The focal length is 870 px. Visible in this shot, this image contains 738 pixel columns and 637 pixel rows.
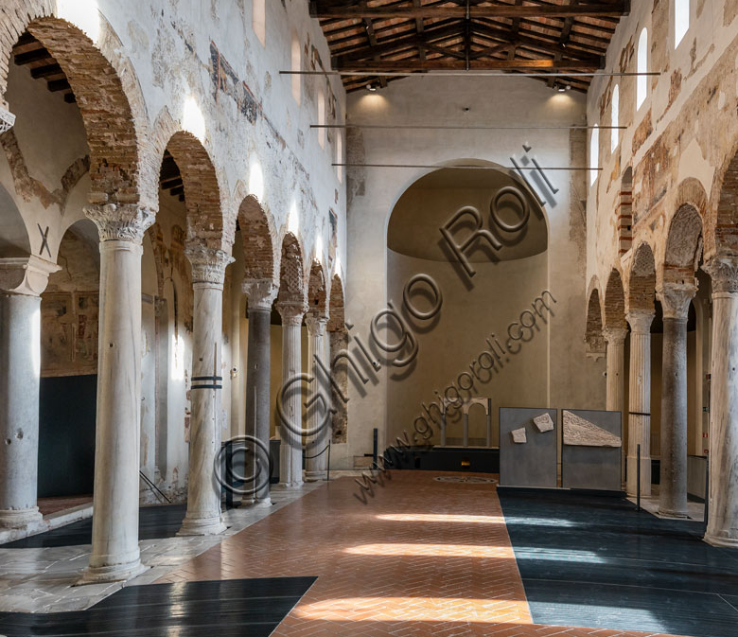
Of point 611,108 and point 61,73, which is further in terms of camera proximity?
point 611,108

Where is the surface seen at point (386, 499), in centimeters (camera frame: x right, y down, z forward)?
(32, 326, 1561)

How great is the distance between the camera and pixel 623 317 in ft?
64.5

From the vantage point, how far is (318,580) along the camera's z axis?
8325mm

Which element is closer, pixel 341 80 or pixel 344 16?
pixel 344 16

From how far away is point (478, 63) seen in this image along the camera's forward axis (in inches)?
880

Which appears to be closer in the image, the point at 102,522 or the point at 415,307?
the point at 102,522

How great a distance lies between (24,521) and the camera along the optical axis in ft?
37.2

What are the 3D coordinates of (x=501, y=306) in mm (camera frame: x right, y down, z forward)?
(4315, -400, 28029)

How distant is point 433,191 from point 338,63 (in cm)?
848

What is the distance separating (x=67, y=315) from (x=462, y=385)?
1457 cm

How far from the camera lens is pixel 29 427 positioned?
11789 mm

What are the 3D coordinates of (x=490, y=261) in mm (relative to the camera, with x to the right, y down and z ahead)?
(4017, -1876, 28534)

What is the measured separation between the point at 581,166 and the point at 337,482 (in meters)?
10.8

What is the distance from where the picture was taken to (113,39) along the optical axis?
7638mm

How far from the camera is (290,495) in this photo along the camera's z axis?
1579 centimetres

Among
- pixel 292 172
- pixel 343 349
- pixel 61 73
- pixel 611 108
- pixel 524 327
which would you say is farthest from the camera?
pixel 524 327

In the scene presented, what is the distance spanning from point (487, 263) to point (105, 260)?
21351 millimetres

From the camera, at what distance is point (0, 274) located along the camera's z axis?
11.7m

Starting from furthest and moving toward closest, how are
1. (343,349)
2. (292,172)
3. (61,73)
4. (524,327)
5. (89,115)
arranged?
1. (524,327)
2. (343,349)
3. (292,172)
4. (61,73)
5. (89,115)

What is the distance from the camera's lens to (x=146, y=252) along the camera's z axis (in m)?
17.5

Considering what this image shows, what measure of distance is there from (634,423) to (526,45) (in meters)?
10.2

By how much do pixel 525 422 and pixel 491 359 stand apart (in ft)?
37.5
